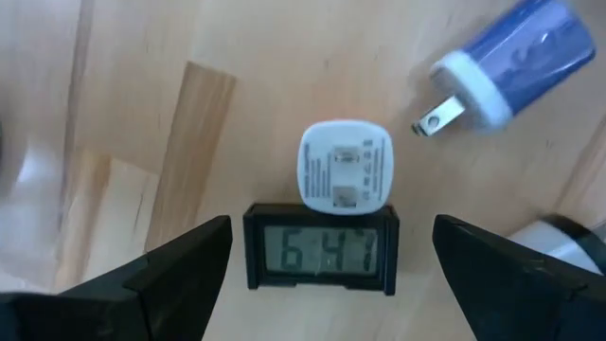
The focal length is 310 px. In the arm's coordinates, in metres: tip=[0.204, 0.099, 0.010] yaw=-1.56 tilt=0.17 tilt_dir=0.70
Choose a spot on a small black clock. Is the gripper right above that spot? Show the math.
Small black clock: pixel (322, 248)
Where the gripper would land: (334, 217)
Gap right in the picture: about -0.005 m
Gap up in the picture: about -0.014 m
Picture right, in the arm's axes = (cos(yaw), sin(yaw)) = (cos(-1.56), sin(-1.56)) = (0.011, -1.000)
Picture up, in the arm's axes = (-sin(yaw), cos(yaw)) = (1.000, 0.011)
Move = gap right * picture right + gap up * picture up = -0.005 * (0.011, -1.000) + (-0.014) * (1.000, 0.011) = (-0.014, 0.005) m
New position = tip + move = (0.204, 0.099) + (-0.014, 0.005) = (0.190, 0.104) m
Length of the move = sqrt((-0.014)^2 + 0.005^2) = 0.015 m
Lined up (within 0.02 m)? 0.015 < 0.02, so yes
